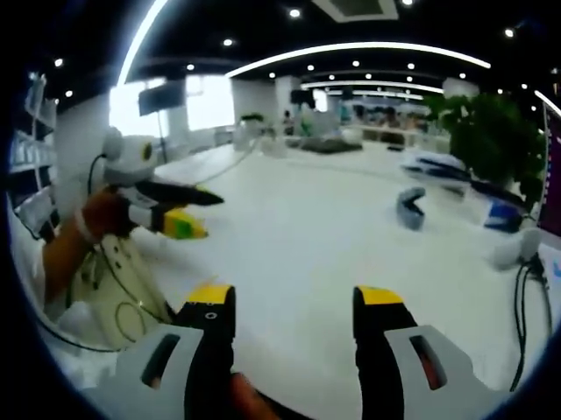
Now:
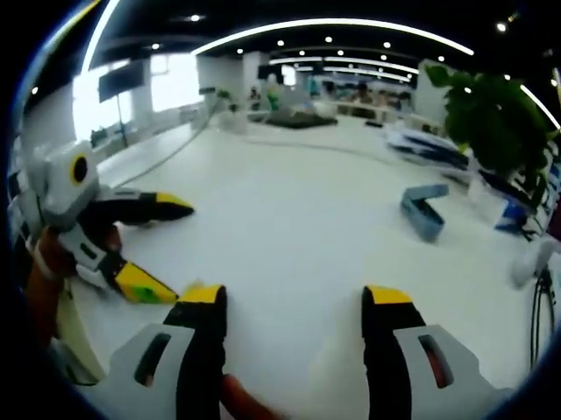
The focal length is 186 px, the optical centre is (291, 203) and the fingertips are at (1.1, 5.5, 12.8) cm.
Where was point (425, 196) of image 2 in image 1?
[411, 197]
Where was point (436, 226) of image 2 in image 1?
[420, 220]
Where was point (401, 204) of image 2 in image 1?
[396, 208]
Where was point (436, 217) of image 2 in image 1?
[420, 213]
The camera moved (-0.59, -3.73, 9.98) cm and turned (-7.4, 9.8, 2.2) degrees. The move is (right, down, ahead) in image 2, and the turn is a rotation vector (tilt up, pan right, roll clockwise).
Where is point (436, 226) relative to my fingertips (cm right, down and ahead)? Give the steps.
Same point in image 1: (420, 220)
Lens distortion: too large to triangulate
Depth by eye: about 14.3 cm
Right of the camera: about 14.5 cm
Down from the camera: about 2.3 cm
From the fingertips = (right, down, depth) - fingertips = (14.5, 2.3, 14.3) - (1.1, 5.5, 12.8) = (13.4, -3.2, 1.5) cm
Is that point where the fingertips would close? no
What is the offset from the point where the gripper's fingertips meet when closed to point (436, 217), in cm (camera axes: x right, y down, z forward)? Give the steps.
Same point in image 1: (420, 213)
Lens distortion: too large to triangulate
Depth by eye: about 15.2 cm
Right of the camera: about 15.3 cm
Down from the camera: about 1.5 cm
From the fingertips = (right, down, depth) - fingertips = (15.3, 1.5, 15.2) - (1.1, 5.5, 12.8) = (14.2, -4.0, 2.4) cm
Is that point where the fingertips would close? no
